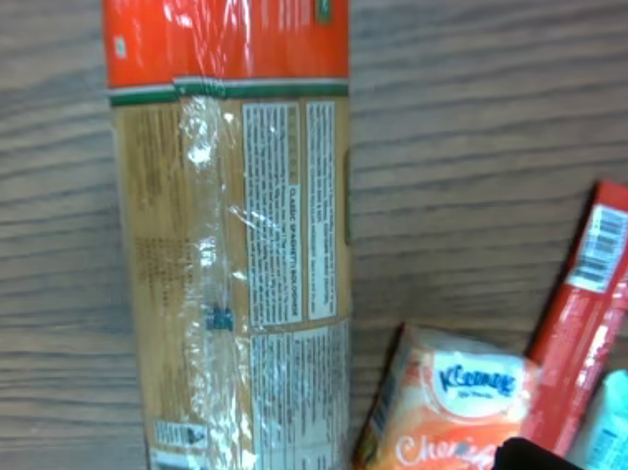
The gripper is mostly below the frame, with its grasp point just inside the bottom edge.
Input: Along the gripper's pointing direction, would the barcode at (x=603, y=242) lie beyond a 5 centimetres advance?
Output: Yes
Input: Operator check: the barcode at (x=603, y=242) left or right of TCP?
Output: Right
